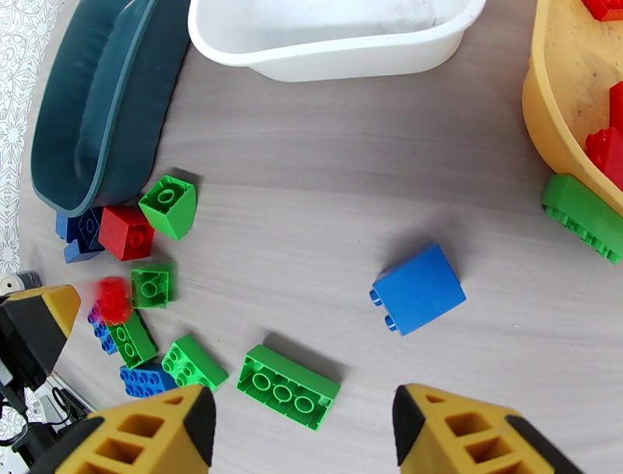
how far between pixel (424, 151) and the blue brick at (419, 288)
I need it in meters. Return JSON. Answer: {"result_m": 0.077}
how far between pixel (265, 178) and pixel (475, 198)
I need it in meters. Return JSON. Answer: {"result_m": 0.129}
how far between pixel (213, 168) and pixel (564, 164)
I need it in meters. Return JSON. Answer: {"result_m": 0.217}
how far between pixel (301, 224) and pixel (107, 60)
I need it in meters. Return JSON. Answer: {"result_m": 0.288}
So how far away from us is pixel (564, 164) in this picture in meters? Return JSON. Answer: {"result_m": 0.117}
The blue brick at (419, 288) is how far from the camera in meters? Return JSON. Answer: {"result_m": 0.149}
